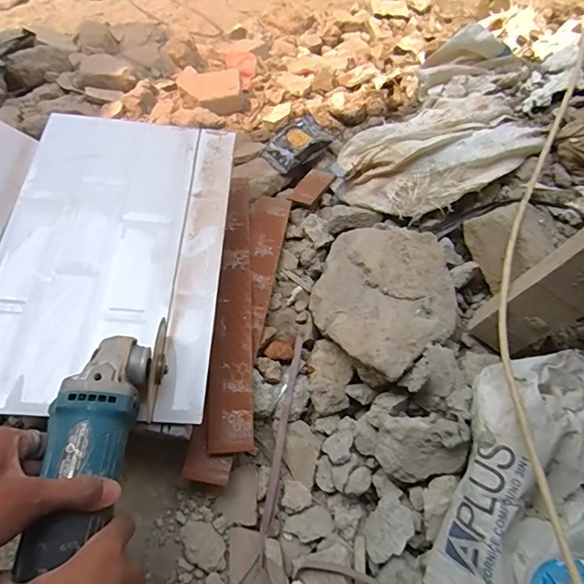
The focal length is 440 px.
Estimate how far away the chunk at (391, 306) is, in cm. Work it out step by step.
Edge pixels: (380, 227), (381, 383)
Physical size ≈ 19.4 cm
Size in the image = √((381 − 380)² + (383 − 227)²) = 156 px
Depth = focal length × physical size ÷ size in the image = 440 × 19.4 ÷ 156 = 54.7 cm
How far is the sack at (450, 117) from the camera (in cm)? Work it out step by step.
Edge pixels: (506, 45), (348, 205)
Physical size ≈ 31.5 cm
Size in the image = √((506 − 348)² + (205 − 45)²) = 225 px
Depth = focal length × physical size ÷ size in the image = 440 × 31.5 ÷ 225 = 61.6 cm
